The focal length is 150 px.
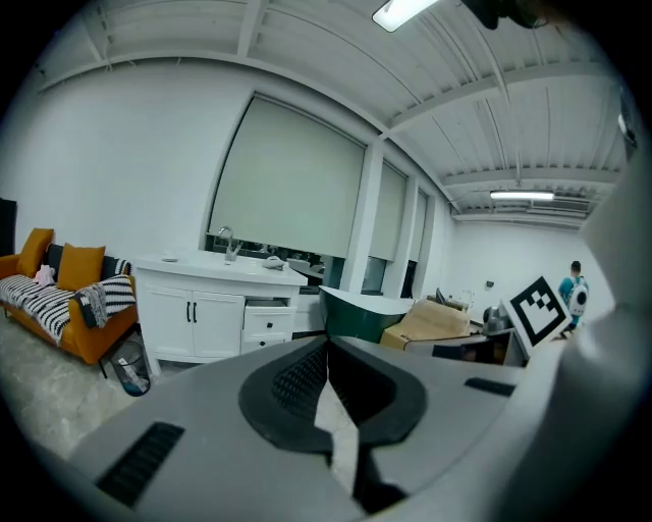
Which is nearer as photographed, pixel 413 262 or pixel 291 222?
pixel 291 222

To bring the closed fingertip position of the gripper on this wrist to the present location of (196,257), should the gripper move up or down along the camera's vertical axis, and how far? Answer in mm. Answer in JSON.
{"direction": "up", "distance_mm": 81}

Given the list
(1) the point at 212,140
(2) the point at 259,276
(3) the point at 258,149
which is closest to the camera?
(2) the point at 259,276

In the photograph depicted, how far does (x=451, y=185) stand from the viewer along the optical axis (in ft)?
7.663

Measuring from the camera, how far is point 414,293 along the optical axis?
2.899 metres

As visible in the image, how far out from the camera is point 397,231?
2.467 m

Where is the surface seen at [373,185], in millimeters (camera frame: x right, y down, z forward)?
(626, -1013, 1868)

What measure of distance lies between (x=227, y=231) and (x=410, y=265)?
310.6cm

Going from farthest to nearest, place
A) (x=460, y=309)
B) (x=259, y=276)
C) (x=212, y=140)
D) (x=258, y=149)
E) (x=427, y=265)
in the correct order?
1. (x=427, y=265)
2. (x=460, y=309)
3. (x=258, y=149)
4. (x=212, y=140)
5. (x=259, y=276)

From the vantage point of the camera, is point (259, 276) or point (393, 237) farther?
point (393, 237)

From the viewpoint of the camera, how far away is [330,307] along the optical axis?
1.272 metres

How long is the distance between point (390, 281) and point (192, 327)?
264.9 centimetres

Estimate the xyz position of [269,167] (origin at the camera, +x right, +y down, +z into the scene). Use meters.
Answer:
(-0.579, -0.963, 1.386)

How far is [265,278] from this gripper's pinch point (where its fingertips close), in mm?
826

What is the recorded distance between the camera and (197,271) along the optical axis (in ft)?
2.188

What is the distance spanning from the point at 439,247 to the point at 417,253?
71.7 cm

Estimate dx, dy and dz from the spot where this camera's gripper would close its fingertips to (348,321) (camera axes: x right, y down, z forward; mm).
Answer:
(176, 430, 1073)

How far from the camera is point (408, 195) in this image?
2.426m

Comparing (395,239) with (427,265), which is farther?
(427,265)

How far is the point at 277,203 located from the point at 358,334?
4.761 ft

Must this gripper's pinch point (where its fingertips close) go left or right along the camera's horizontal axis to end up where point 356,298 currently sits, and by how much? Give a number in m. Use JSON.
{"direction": "right", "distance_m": 0.336}

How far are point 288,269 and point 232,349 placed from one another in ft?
2.438

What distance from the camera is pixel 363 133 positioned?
168.1 cm

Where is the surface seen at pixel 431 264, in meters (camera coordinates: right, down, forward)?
(2.219, 0.064, 2.877)

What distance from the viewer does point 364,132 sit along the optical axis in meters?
1.676

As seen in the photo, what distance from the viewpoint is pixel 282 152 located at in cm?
142.1

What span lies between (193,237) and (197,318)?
67.7 cm
